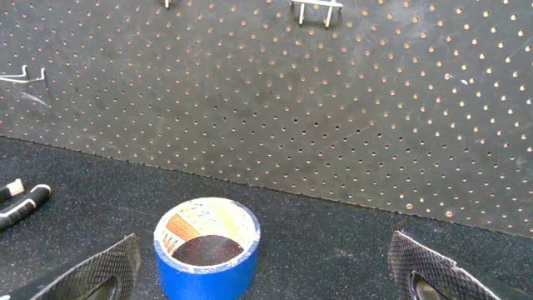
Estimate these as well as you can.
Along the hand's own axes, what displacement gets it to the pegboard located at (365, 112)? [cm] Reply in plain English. In gripper coordinates, the offset from the fingertips to the pegboard located at (365, 112) is 11.3 centimetres right, 3.6 centimetres down and 23.3 centimetres forward.
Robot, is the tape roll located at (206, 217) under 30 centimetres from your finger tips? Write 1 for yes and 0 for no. 1
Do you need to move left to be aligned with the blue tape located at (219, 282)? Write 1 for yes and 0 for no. 1
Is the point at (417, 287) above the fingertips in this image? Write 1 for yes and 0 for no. 0.
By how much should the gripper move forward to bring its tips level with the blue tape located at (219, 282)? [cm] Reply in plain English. In the pointing direction, the distance still to close between the jaws and the blue tape located at (219, 282) is 6.2 centimetres.
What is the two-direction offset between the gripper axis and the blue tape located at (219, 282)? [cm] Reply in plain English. In the gripper's frame, pointing the fingers straight at the blue tape located at (219, 282) calls for a shift of 3.6 centimetres left and 11.3 centimetres down.
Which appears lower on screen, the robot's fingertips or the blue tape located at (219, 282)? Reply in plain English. In the picture, the blue tape located at (219, 282) appears lower than the robot's fingertips.
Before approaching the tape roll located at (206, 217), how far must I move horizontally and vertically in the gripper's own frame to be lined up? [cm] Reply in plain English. To line the gripper up with the tape roll located at (206, 217) in its own frame, it should move 6.2 centimetres left and 11.2 centimetres down.
